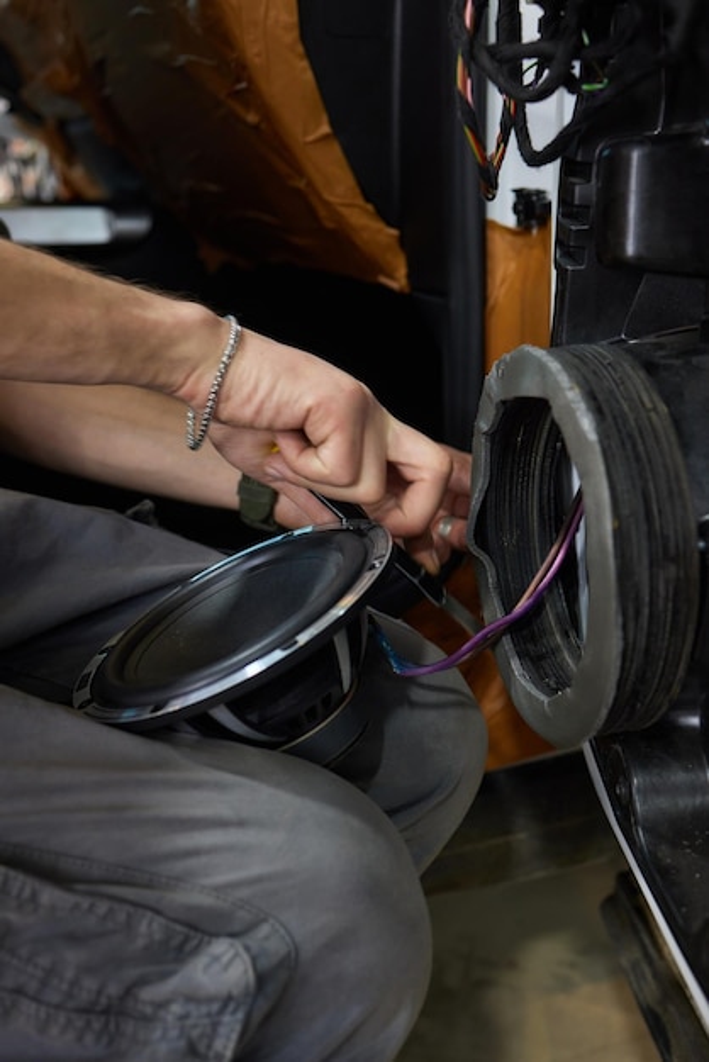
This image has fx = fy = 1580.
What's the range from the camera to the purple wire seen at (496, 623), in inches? 27.6 in
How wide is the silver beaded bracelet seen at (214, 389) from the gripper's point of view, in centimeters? 0.4 cm
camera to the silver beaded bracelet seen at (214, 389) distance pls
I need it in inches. 28.7 in
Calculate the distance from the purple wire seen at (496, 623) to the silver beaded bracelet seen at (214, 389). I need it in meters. 0.169 m
